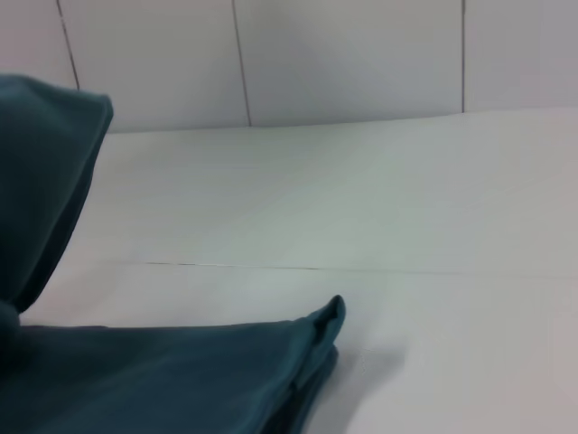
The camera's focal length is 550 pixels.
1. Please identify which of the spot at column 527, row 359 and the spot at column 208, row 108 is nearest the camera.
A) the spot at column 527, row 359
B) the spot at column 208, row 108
A
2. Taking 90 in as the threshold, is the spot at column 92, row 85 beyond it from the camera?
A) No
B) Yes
A
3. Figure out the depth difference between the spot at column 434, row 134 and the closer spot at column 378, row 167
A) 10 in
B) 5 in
B
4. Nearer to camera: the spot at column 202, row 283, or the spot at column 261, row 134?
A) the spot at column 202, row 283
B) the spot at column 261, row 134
A
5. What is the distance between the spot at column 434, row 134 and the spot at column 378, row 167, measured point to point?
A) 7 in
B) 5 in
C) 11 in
A
